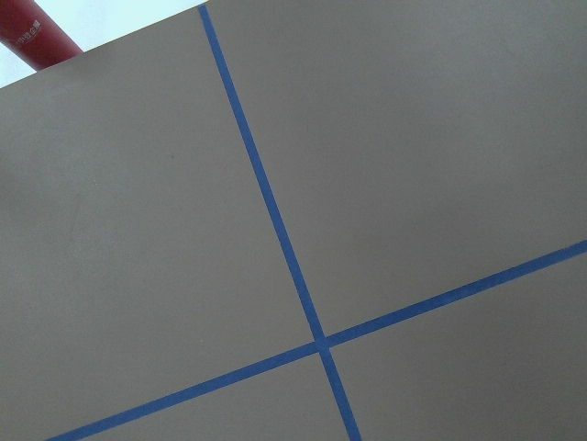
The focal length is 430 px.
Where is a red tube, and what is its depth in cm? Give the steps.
Location: (29, 32)
Edge pixels: (15, 52), (50, 17)
Size in pixels = √((50 - 15)² + (52 - 17)²) = 49 px
Physical size ≈ 6.1 cm
Distance from the camera = focal length · physical size / size in pixels = 430 · 6.1 / 49 = 53.5 cm
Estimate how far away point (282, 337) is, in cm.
39.8
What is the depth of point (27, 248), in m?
0.453
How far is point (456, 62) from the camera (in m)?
0.436
